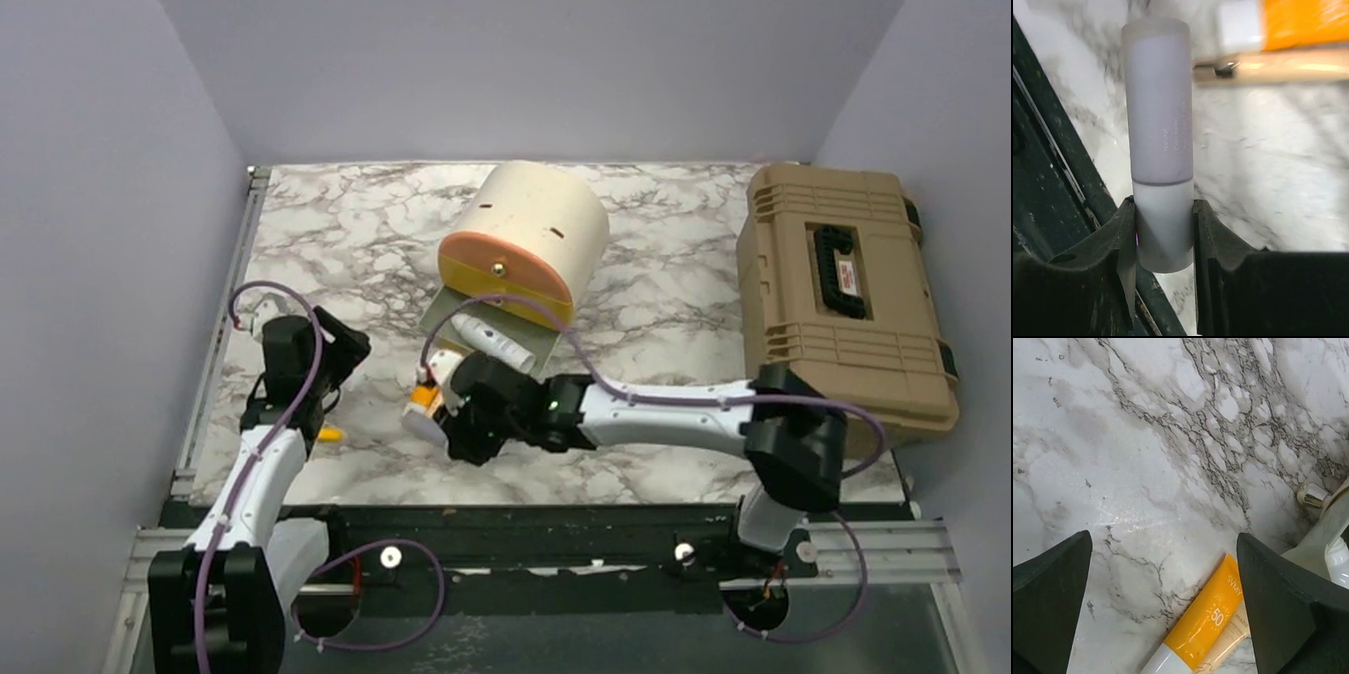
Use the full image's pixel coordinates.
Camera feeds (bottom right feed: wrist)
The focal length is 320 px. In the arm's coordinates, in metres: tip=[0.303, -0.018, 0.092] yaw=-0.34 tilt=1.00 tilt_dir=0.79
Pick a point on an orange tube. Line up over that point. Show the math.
Orange tube: at (1201, 624)
Where the gripper would land: (1101, 526)
Error right in the picture ≈ 0.074 m
Error up in the picture ≈ -0.078 m
Picture right, in the arm's axes = (cos(yaw), sin(yaw)) = (cos(-0.34), sin(-0.34)) = (0.943, -0.333)
Picture up, in the arm's axes = (-sin(yaw), cos(yaw)) = (0.333, 0.943)
Move = error right × picture right + error up × picture up = 0.074 × (0.943, -0.333) + (-0.078) × (0.333, 0.943) = (0.044, -0.098) m
Target = tip + move = (0.303, -0.018) + (0.044, -0.098) = (0.347, -0.116) m
Length of the move = √(0.044² + (-0.098)²) = 0.107 m
Lined up before the move (within 0.02 m)? 0.107 ≥ 0.02, so no
